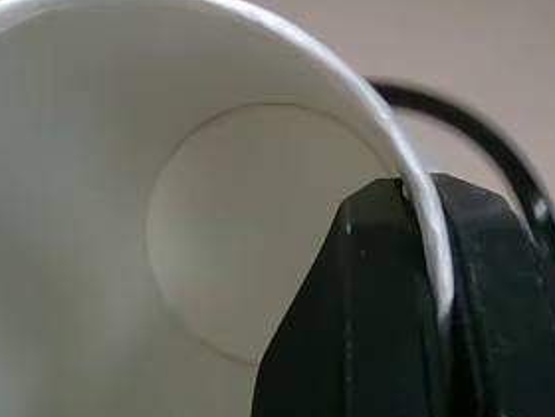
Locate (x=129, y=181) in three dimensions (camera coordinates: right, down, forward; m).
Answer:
(-0.026, -0.005, 0.140)

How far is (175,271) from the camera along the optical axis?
0.152 metres

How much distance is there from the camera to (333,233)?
7.5 cm

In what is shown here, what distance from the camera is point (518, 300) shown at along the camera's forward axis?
0.218ft

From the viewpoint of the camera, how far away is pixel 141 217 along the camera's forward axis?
0.147m

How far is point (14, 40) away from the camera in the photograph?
0.280 feet

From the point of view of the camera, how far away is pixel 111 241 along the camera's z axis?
0.466 ft

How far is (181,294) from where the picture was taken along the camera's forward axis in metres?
0.153

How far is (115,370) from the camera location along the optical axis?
136mm

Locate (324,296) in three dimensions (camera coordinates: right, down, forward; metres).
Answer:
(0.004, 0.008, 0.069)

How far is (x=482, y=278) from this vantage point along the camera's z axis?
0.224ft

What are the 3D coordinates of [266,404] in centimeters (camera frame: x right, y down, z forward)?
(-0.1, 1.5, 6.4)
